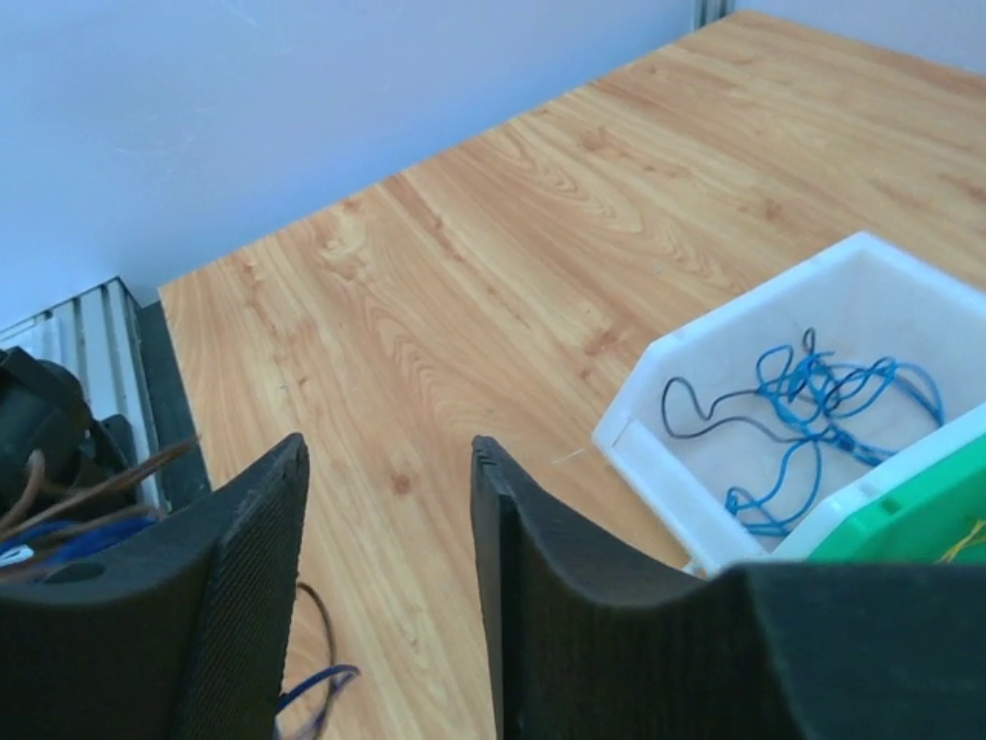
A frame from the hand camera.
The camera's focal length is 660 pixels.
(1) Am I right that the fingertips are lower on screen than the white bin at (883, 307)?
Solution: yes
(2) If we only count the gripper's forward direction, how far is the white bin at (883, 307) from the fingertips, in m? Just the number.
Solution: 0.173
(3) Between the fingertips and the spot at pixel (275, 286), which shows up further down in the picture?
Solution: the fingertips
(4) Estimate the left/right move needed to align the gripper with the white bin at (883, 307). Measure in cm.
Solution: right: 25.7
